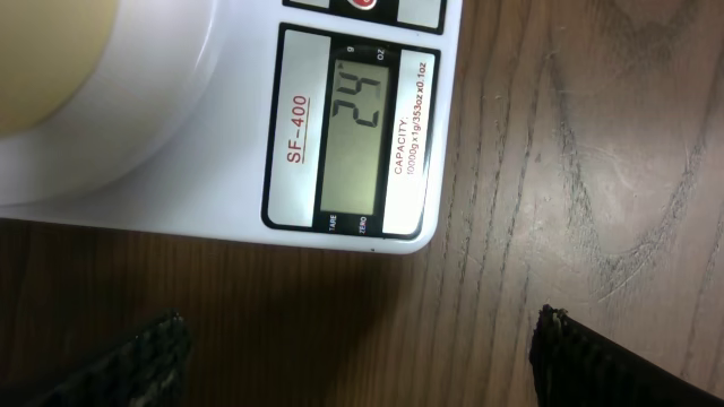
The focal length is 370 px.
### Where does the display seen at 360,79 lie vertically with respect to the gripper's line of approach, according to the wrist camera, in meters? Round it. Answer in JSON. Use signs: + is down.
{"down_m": -0.06}

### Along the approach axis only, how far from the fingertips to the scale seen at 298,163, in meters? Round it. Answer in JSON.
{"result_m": 0.05}

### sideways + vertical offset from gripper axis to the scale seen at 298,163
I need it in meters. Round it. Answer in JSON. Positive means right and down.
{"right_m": -0.02, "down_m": -0.03}

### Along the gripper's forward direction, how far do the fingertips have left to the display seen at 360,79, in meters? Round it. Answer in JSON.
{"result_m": 0.06}

